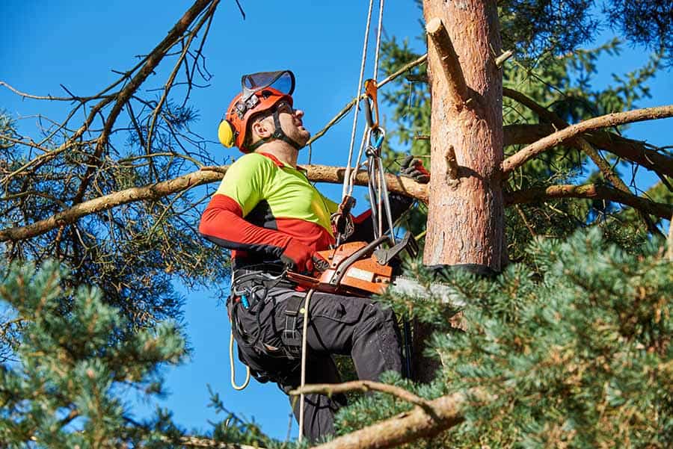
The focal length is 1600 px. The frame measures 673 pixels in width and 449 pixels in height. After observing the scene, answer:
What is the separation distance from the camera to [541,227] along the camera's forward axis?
9780 millimetres

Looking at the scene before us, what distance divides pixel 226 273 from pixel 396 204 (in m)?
2.66

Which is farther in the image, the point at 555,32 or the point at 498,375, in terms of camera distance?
the point at 555,32

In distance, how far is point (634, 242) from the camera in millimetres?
8931

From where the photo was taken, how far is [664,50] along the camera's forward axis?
38.6ft

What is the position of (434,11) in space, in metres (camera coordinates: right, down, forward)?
(0.47, -1.02, 7.69)

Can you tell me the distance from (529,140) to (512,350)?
5672 millimetres

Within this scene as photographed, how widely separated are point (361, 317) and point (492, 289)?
6.11 feet

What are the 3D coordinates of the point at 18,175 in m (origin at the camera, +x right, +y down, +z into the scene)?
(-2.02, -0.31, 10.17)

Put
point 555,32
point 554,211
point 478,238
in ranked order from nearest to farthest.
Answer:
point 478,238 → point 554,211 → point 555,32

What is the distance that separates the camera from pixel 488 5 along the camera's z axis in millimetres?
7671

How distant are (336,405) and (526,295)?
277cm

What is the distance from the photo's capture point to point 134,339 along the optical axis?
4041 mm

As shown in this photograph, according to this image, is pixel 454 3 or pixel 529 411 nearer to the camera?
pixel 529 411

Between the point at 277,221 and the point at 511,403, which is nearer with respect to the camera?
the point at 511,403

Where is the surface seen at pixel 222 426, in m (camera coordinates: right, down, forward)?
(-0.30, 0.53, 4.19)

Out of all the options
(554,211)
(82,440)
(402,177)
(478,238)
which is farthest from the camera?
(554,211)

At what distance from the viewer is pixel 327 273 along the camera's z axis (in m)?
6.38

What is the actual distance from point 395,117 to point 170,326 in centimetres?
1748

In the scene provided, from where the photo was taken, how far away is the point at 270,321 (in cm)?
652

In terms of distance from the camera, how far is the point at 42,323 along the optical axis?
3.87 m

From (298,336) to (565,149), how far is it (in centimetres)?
572

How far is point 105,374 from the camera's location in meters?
3.70
